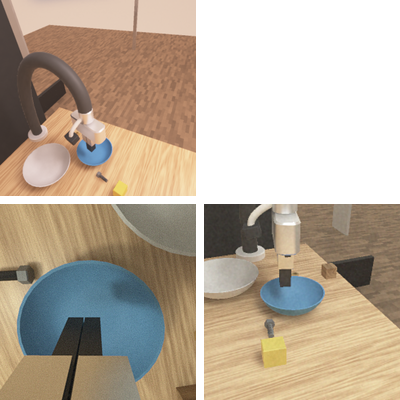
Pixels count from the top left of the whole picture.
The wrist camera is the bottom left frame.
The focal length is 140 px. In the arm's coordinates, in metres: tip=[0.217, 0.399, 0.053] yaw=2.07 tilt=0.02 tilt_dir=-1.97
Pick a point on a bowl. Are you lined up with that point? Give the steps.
Bowl: pixel (94, 298)
Spot straight below the gripper: (88, 305)
Error right in the picture ≈ 0.007 m
Error up in the picture ≈ 0.010 m
Picture right, in the arm's axes = (cos(yaw), sin(yaw)) = (cos(2.07), sin(2.07)) = (-0.479, 0.878)
Picture up, in the arm's axes = (-sin(yaw), cos(yaw)) = (-0.878, -0.479)
Move = error right × picture right + error up × picture up = 0.007 × (-0.479, 0.878) + 0.010 × (-0.878, -0.479) = (-0.012, 0.001) m
Target = tip + move = (0.217, 0.399) + (-0.012, 0.001) = (0.205, 0.400) m
Length of the move = √((-0.012)² + 0.001²) = 0.012 m
Lined up (within 0.02 m)? 0.012 < 0.02, so yes
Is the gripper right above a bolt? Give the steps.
Bolt: pixel (21, 275)
Spot straight below the gripper: (88, 305)
Error right in the picture ≈ -0.072 m
Error up in the picture ≈ 0.040 m
Picture right, in the arm's axes = (cos(yaw), sin(yaw)) = (cos(2.07), sin(2.07)) = (-0.479, 0.878)
Picture up, in the arm's axes = (-sin(yaw), cos(yaw)) = (-0.878, -0.479)
Move = error right × picture right + error up × picture up = -0.072 × (-0.479, 0.878) + 0.040 × (-0.878, -0.479) = (-0.001, -0.082) m
Target = tip + move = (0.217, 0.399) + (-0.001, -0.082) = (0.216, 0.317) m
Length of the move = √((-0.001)² + (-0.082)²) = 0.082 m
Lined up (within 0.02 m)? 0.082 ≥ 0.02, so no
